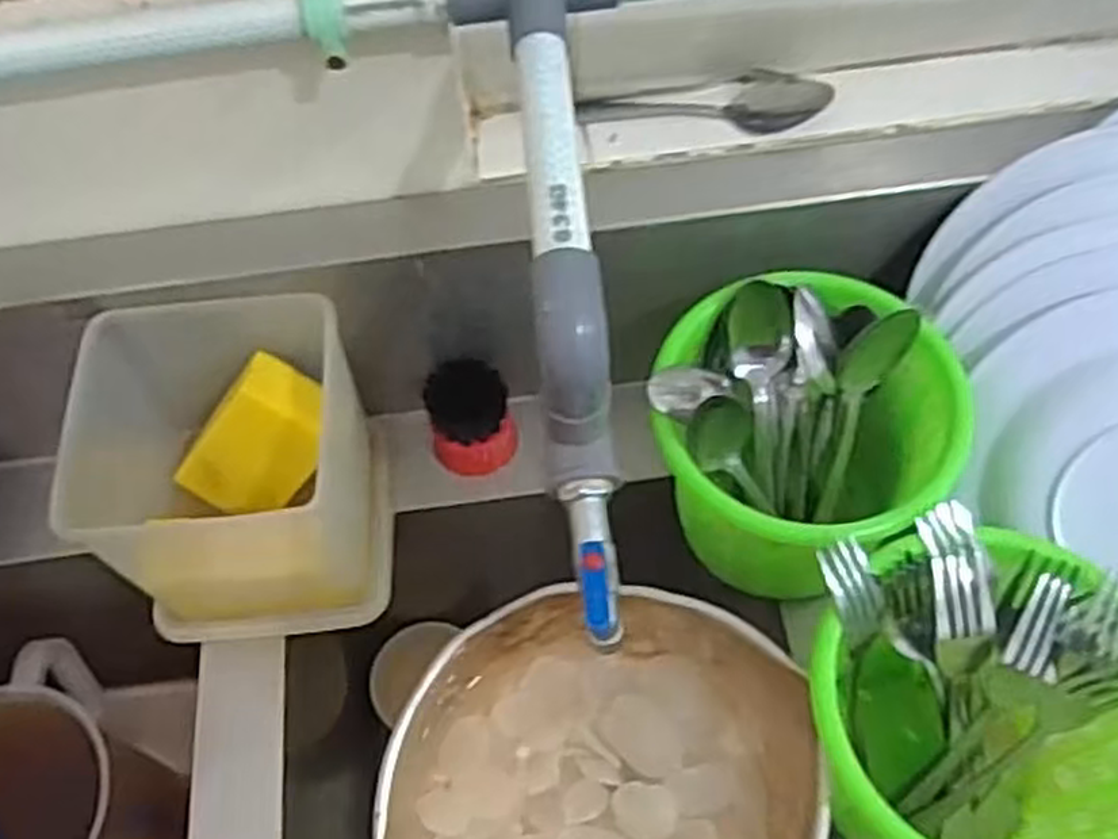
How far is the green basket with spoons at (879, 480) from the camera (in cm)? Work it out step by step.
Opposite edges: (810, 271), (810, 597)
True size across the line of sight: about 18.3 cm
Size in the image = 597 - 271 = 326 px
Focal length: about 1000 px
Distance from the camera = focal length * true size / size in the image = 1000 * 18.3 / 326 = 56.1 cm
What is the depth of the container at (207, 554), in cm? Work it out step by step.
Opposite edges: (52, 478), (375, 478)
True size across the line of sight: about 18.9 cm
Size in the image = 375 - 52 = 323 px
Distance from the camera = focal length * true size / size in the image = 1000 * 18.9 / 323 = 58.5 cm
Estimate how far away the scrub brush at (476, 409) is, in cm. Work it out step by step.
Opposite edges: (469, 357), (469, 477)
True size across the line of sight: about 7.5 cm
Size in the image = 477 - 357 = 120 px
Distance from the camera = focal length * true size / size in the image = 1000 * 7.5 / 120 = 62.5 cm
